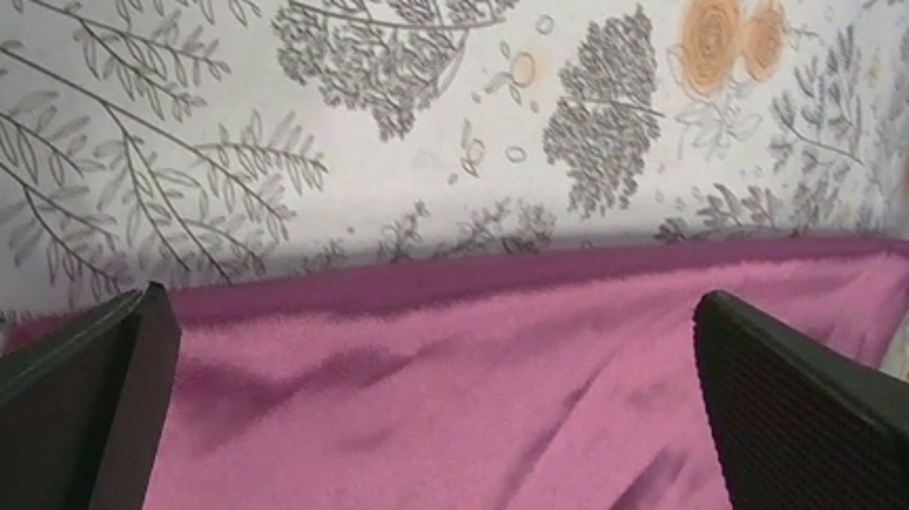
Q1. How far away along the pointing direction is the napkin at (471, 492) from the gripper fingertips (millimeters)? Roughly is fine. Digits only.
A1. 14

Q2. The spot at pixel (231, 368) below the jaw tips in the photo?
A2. yes

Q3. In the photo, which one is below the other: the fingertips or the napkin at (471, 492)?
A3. the napkin at (471, 492)

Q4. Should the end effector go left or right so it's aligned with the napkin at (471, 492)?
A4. right

